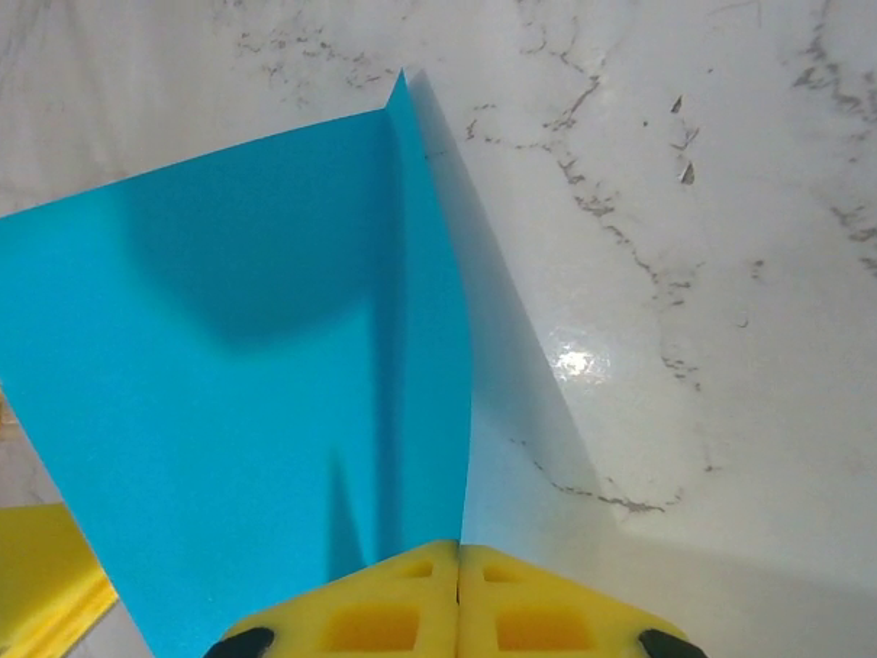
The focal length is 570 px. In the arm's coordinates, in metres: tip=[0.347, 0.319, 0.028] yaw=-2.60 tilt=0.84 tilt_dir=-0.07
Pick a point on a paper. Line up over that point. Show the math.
Paper: at (232, 341)
Spot straight below the gripper: (510, 552)
Offset right in the image ≈ -0.060 m
Offset up in the image ≈ 0.040 m
Image right, in the arm's axes = (cos(yaw), sin(yaw)) = (cos(-2.60), sin(-2.60)) = (-0.857, -0.516)
Image up, in the arm's axes = (-sin(yaw), cos(yaw)) = (0.516, -0.857)
Move = offset right * image right + offset up * image up = -0.060 * (-0.857, -0.516) + 0.040 * (0.516, -0.857) = (0.072, -0.003) m
Target = tip + move = (0.347, 0.319) + (0.072, -0.003) = (0.419, 0.316) m
Length of the move = sqrt(0.072^2 + (-0.003)^2) = 0.072 m
Lined up to begin with (within 0.02 m)? 0.072 >= 0.02, so no
